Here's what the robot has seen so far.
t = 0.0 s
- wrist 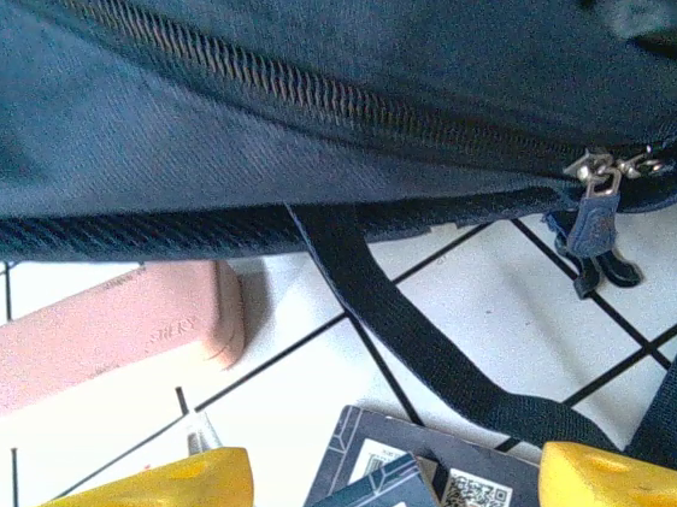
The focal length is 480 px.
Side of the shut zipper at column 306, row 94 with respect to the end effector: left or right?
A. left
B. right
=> A.
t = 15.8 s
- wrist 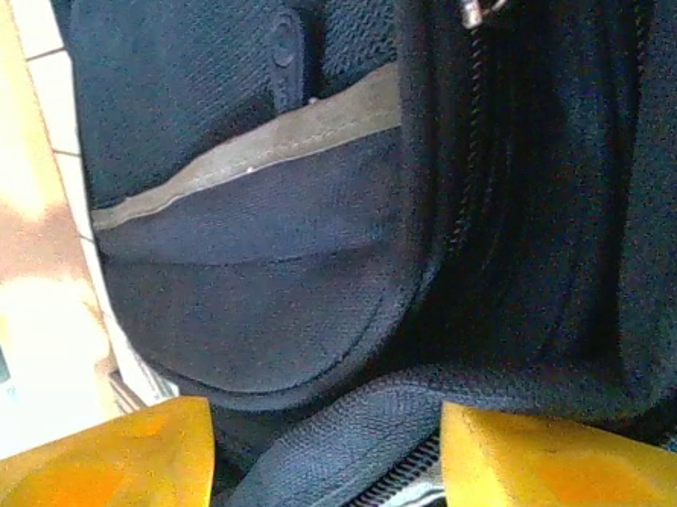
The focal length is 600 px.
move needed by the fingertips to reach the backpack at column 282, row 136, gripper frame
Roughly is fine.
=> left 1 cm, up 2 cm, forward 8 cm
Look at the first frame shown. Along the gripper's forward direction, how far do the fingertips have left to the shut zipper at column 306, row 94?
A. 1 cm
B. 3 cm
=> B.
